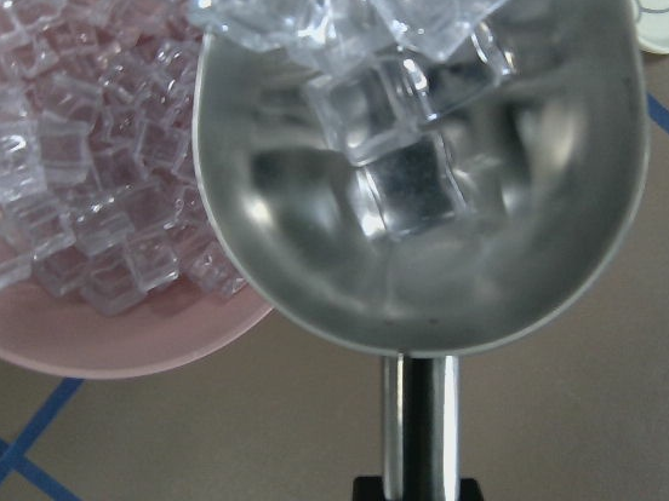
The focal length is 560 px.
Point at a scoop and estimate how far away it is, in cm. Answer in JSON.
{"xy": [552, 140], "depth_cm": 13.7}
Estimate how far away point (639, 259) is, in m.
0.331
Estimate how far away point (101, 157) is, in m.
0.263
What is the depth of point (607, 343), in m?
0.334
